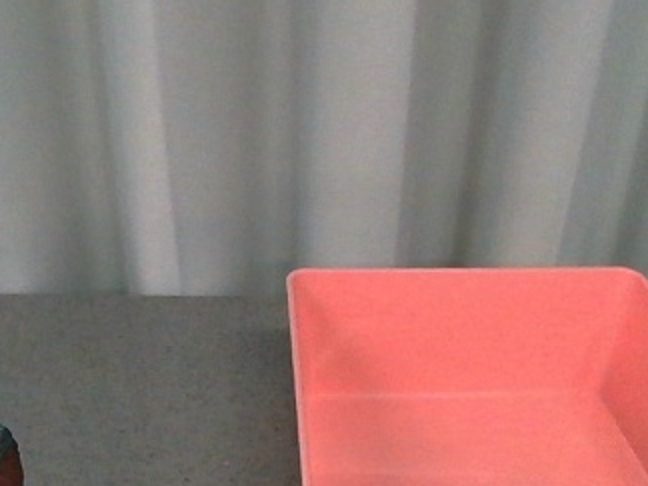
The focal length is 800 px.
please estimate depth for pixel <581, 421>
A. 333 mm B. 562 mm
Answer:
B. 562 mm
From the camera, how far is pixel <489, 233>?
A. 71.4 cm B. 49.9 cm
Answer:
A. 71.4 cm
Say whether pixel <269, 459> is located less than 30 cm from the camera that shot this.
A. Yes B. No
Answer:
B. No
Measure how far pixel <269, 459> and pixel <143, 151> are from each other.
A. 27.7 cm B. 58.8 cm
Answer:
A. 27.7 cm
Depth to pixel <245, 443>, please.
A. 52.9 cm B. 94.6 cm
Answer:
A. 52.9 cm
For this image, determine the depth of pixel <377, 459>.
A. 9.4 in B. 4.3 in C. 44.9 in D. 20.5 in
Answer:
D. 20.5 in
